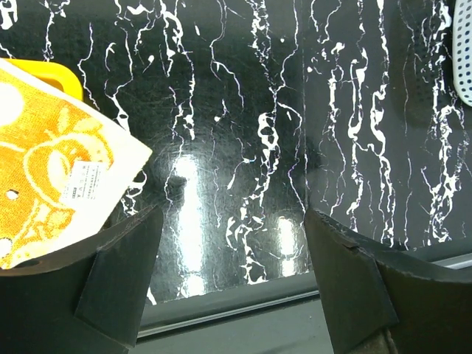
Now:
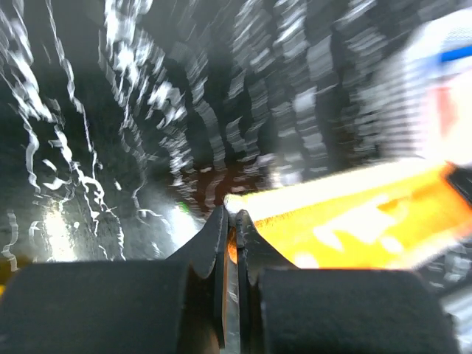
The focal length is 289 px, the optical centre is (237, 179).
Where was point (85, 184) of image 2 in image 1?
[166, 18]
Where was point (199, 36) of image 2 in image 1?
out of view
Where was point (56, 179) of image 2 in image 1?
[139, 5]
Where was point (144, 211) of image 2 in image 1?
[218, 64]
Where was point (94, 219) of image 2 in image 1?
[169, 58]
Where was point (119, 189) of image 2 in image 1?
[198, 34]
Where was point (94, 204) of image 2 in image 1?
[171, 42]
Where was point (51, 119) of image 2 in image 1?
out of view
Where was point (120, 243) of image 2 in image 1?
[190, 91]
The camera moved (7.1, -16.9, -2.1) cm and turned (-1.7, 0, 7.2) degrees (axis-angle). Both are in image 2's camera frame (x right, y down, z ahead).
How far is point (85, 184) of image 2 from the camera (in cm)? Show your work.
Match in image 1: (166, 18)
Lens distortion: small
Corrected for the turn = (166, 18) rotated by (1.7, 0, -7.2) degrees = (144, 17)
Disparity in y = 17 − 184 = -167 px
Pixels from centre = 17 − 179 = -162 px
Depth = (focal length × move down − pixels from centre × move ahead) / disparity = (289 × (-16.9) − (-162) × (-2.1)) / (-167) = (-4884.1 − 340.2) / (-167) = -5224.3 / (-167) = 31.3 cm
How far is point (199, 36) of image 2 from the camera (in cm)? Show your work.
Match in image 1: out of view, so can't triangulate
Depth by eye ≈ 34.7 cm
